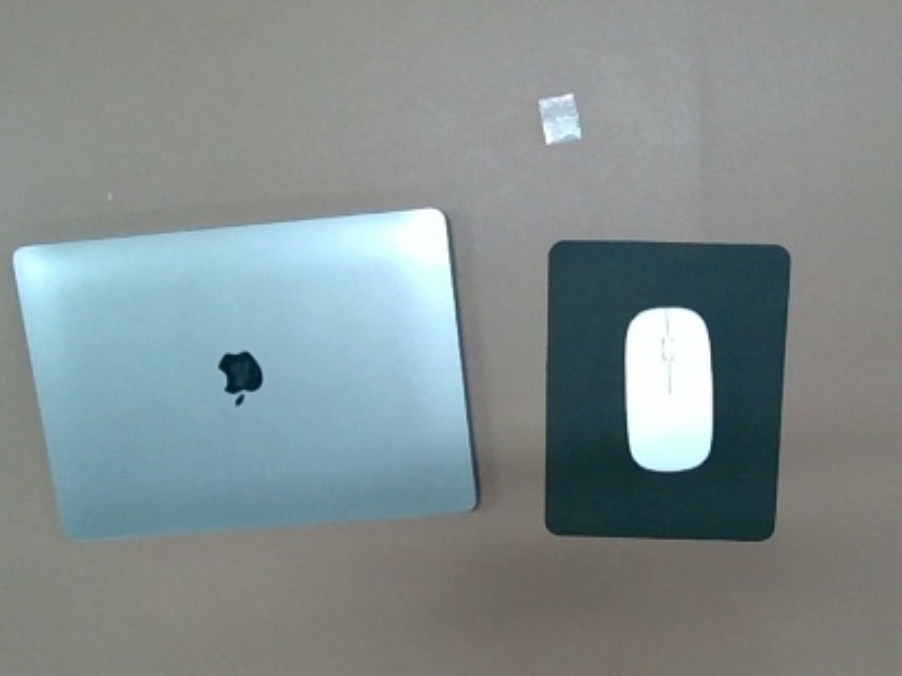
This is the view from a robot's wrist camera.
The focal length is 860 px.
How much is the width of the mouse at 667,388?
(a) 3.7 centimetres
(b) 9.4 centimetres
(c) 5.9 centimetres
(c)
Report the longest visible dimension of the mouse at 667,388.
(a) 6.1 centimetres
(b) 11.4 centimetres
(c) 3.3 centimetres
(b)
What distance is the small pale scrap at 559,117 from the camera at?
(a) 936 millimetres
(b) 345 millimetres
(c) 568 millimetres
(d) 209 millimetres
(c)
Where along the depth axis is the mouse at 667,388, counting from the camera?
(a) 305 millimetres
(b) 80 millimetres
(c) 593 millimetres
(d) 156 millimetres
(c)
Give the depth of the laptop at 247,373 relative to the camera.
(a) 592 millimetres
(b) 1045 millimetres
(a)
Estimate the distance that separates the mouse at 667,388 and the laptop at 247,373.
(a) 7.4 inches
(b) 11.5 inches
(b)
